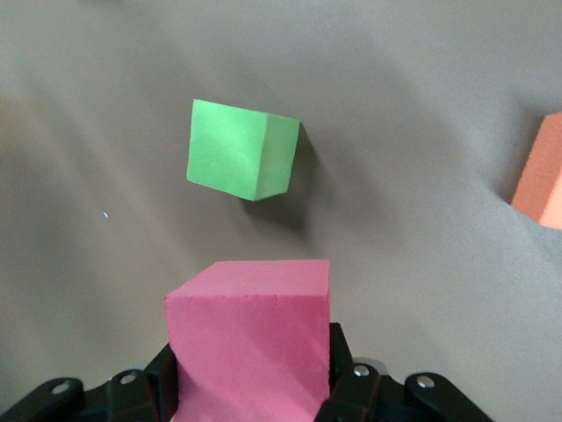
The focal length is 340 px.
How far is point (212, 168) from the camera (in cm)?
24.2
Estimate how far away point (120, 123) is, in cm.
34.9
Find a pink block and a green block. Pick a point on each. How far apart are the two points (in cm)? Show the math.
Pink block: pixel (248, 321), depth ≈ 11.8 cm
Green block: pixel (242, 149), depth ≈ 23.0 cm
Offset in the image plane ≈ 8.2 cm
Depth offset = 23.0 - 11.8 = 11.2 cm
Distance = √(offset in the image plane² + depth offset²) = √(8.2² + 11.2²) = 13.9 cm
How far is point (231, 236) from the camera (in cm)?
31.8
